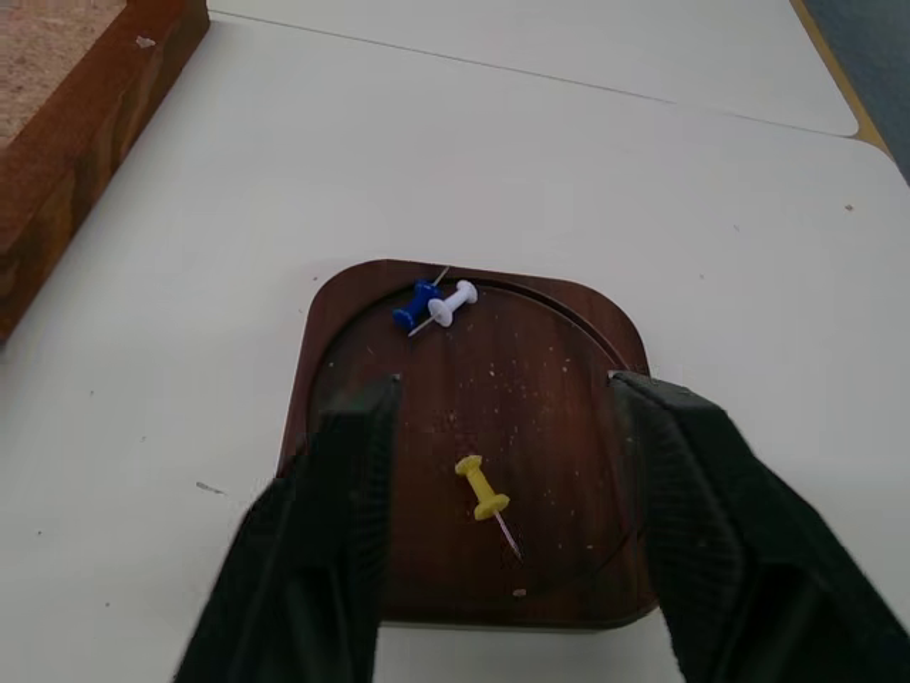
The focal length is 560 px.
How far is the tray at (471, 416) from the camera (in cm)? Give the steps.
Real size: about 9.5 cm
Edges: (463, 623), (478, 271)
Size in the image = sqrt((478 - 463)^2 + (623 - 271)^2) = 352 px
Distance = focal length * real size / size in the image = 560 * 9.5 / 352 = 15.1 cm
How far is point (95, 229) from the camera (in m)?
0.160
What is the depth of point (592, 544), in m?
0.132
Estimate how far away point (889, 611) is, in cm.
5.7
